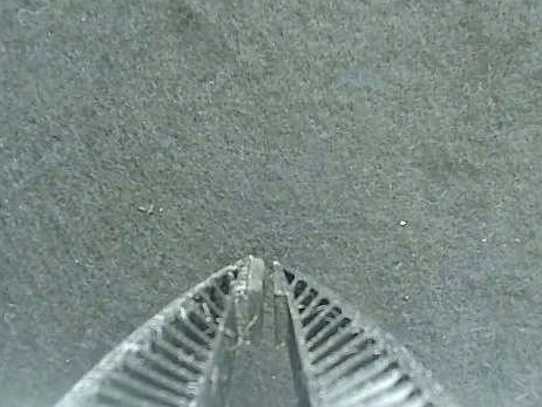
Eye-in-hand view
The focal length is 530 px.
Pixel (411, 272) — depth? Somewhere near 5.6 inches.
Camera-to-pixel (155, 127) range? About 6.0 inches from the camera.
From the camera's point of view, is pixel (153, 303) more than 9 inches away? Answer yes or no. no
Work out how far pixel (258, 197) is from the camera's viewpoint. Its depth is about 5.8 inches.
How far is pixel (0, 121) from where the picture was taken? Roughly 6.1 inches.
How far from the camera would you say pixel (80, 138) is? It's about 6.0 inches away.
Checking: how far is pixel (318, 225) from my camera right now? 5.8 inches from the camera.
